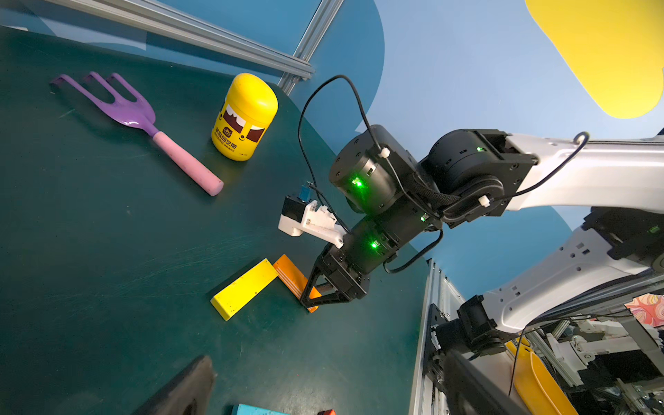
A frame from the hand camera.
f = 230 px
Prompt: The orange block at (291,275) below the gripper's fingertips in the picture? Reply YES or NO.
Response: NO

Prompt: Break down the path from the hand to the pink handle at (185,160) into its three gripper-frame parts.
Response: Left by 19 cm / up by 2 cm / forward by 24 cm

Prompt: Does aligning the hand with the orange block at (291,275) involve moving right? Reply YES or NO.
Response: NO

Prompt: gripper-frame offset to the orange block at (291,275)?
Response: Left by 5 cm / down by 12 cm / forward by 19 cm

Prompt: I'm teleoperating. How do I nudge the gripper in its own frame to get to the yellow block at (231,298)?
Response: Left by 11 cm / down by 10 cm / forward by 13 cm

